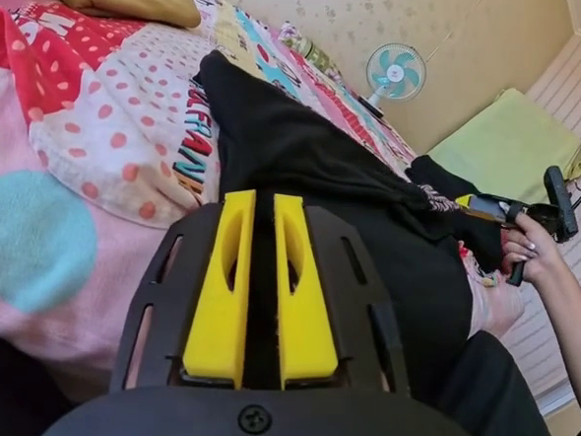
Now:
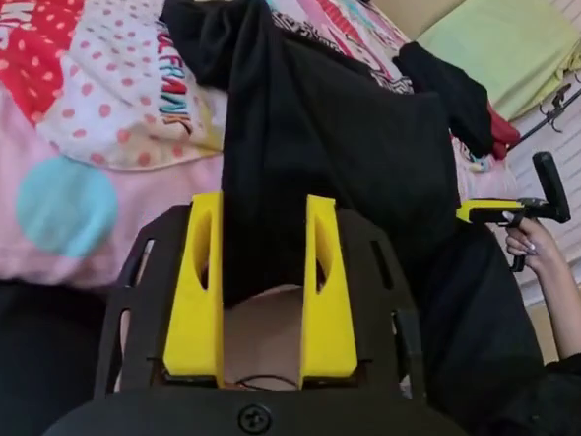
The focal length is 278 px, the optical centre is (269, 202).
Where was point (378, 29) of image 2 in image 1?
[391, 143]
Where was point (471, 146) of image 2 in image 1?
[480, 260]
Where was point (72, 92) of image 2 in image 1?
[84, 109]
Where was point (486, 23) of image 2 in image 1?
[490, 140]
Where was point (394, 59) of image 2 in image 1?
[406, 171]
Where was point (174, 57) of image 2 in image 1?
[204, 114]
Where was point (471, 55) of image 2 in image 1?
[475, 171]
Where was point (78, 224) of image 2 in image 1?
[37, 267]
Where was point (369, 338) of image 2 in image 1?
on the gripper
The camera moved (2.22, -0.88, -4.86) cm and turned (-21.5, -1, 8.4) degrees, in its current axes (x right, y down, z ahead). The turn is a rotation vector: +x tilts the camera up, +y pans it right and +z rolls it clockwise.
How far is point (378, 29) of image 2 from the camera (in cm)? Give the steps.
Match in image 1: (391, 143)
Lens distortion: too large to triangulate
Depth by eye ≈ 110.5 cm
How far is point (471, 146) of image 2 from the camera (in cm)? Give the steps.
Match in image 1: (480, 260)
Lens distortion: too large to triangulate
Depth by eye ≈ 73.9 cm
